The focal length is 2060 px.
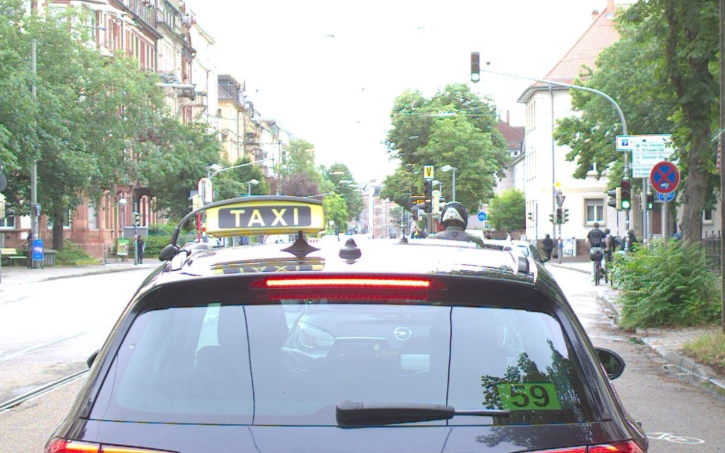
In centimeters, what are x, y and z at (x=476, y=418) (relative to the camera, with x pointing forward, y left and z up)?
(497, -27, -46)

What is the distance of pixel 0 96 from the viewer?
76.7 metres

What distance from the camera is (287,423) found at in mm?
5016

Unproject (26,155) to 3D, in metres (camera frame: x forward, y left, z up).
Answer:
(78.63, 12.73, 2.67)

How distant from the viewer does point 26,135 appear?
256 feet

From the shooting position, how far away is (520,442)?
4.96m

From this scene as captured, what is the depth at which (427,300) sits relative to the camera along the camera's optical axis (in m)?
5.36

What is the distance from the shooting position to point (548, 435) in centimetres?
489

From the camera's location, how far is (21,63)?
260 ft

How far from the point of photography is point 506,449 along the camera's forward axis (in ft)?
16.3

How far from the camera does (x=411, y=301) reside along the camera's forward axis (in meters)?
5.39
